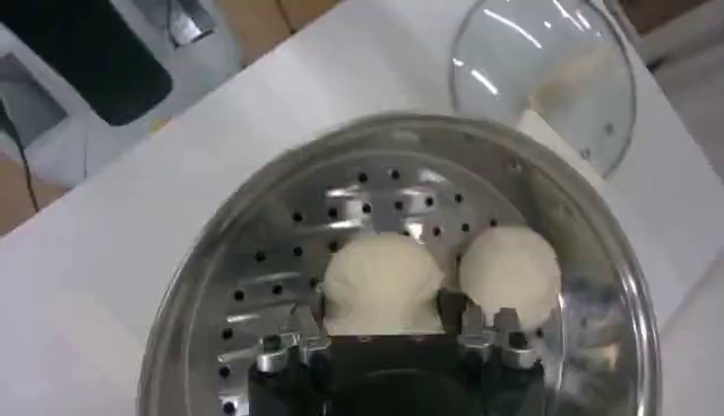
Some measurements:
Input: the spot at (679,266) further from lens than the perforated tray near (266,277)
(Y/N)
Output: Y
